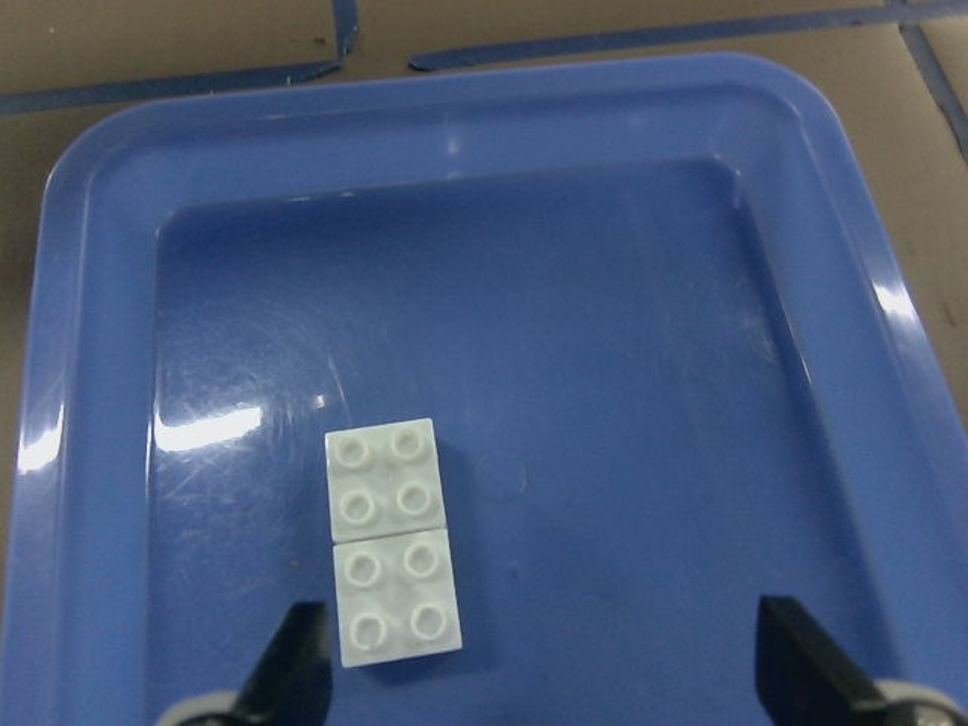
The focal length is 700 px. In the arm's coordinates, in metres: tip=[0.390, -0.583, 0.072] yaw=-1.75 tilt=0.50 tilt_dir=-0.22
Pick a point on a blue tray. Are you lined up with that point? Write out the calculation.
Blue tray: pixel (620, 271)
Where the gripper would land: (525, 624)
Offset right in the image: about 0.038 m
Offset up in the image: about 0.119 m
Image right, in the arm's axes = (cos(yaw), sin(yaw)) = (cos(-1.75), sin(-1.75)) = (-0.178, -0.984)
Image up, in the arm's axes = (-sin(yaw), cos(yaw)) = (0.984, -0.178)
Move = offset right * image right + offset up * image up = 0.038 * (-0.178, -0.984) + 0.119 * (0.984, -0.178) = (0.110, -0.059) m
New position = tip + move = (0.390, -0.583) + (0.110, -0.059) = (0.500, -0.642) m
Length of the move = sqrt(0.110^2 + (-0.059)^2) = 0.125 m
Lined up (within 0.02 m)? 0.125 >= 0.02, so no
